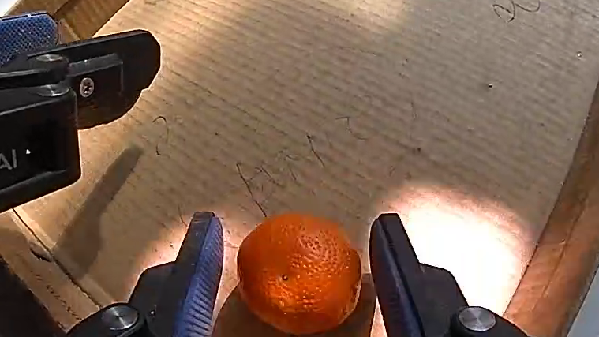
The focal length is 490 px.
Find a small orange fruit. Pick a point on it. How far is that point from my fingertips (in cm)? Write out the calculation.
Where the fingertips would meet: pixel (296, 232), depth ≈ 12.9 cm
Small orange fruit: pixel (297, 264), depth ≈ 10.9 cm
Ahead = object depth − fingertip depth = 10.9 − 12.9 = -2.0 cm
Right of the fingertips ≈ 0.0 cm
Down from the fingertips ≈ 0.2 cm
Distance = √(ahead² + right² + down²) = √((-2.0)² + 0.0² + 0.2²) = 2.0 cm
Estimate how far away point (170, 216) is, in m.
0.149
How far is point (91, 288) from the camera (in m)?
0.138
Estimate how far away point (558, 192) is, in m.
0.132
